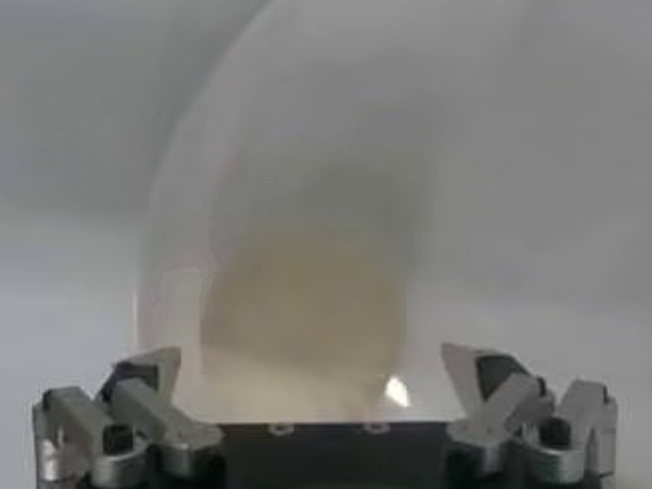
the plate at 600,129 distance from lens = 26.0 cm
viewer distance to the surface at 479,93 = 25.6 cm
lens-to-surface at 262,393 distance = 27.0 cm
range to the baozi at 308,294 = 26.6 cm
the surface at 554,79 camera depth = 25.6 cm
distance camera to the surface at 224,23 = 25.9 cm
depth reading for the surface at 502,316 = 27.1 cm
